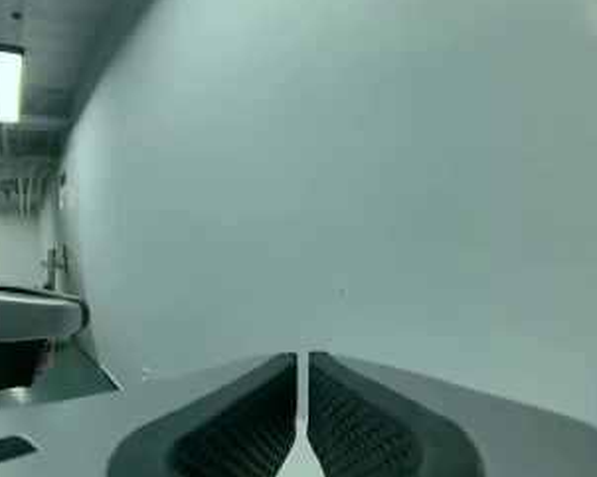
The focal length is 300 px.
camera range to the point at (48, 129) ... 94.6 inches
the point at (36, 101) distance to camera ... 83.6 inches
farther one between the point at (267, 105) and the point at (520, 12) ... The point at (267, 105)
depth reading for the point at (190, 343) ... 37.8 inches
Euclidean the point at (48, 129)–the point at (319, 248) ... 132.8 inches
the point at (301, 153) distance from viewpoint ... 22.5 inches
